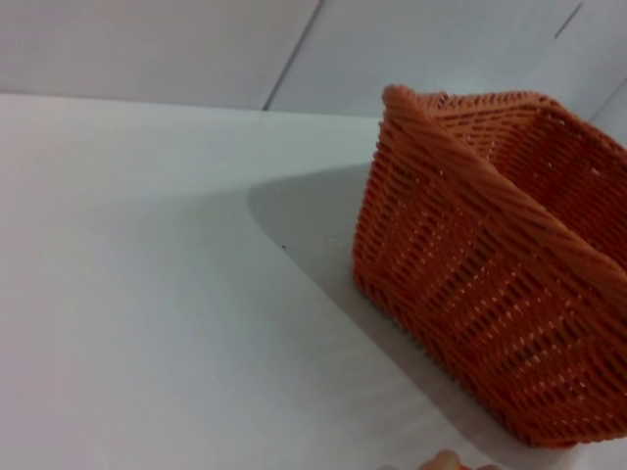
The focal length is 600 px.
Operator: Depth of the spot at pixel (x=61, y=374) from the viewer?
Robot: 0.272 m
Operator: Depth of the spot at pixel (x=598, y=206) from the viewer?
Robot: 0.536 m
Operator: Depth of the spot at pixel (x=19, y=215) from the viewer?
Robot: 0.322 m
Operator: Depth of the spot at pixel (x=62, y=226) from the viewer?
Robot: 0.332 m
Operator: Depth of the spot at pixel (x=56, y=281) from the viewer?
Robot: 0.303 m
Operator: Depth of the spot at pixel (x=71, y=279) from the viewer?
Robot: 0.309 m
